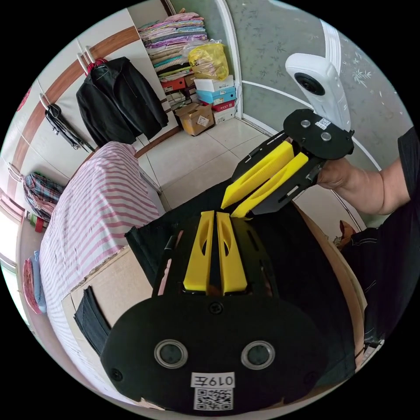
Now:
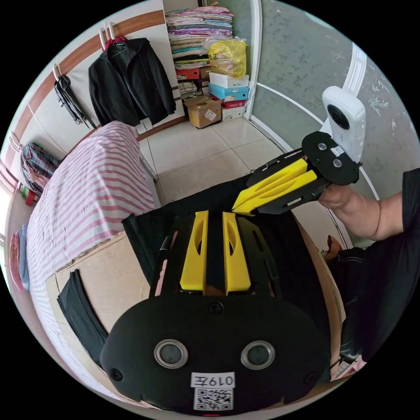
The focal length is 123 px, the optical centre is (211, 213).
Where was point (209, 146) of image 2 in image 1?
[207, 151]
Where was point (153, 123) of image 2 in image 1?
[149, 138]
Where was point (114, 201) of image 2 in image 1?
[118, 218]
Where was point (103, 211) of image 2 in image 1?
[109, 229]
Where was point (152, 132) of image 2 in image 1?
[150, 147]
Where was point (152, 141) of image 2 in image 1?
[151, 155]
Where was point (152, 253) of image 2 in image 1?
[154, 262]
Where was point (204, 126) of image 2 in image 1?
[198, 132]
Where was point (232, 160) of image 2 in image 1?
[232, 161]
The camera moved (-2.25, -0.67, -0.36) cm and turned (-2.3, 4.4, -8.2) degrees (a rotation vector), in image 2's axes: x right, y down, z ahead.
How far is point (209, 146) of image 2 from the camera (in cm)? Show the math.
Same point in image 1: (207, 151)
Lens distortion: too large to triangulate
Depth by eye ≈ 132.8 cm
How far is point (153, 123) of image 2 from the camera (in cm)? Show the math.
Same point in image 1: (149, 138)
Lens distortion: too large to triangulate
Depth by eye ≈ 109.0 cm
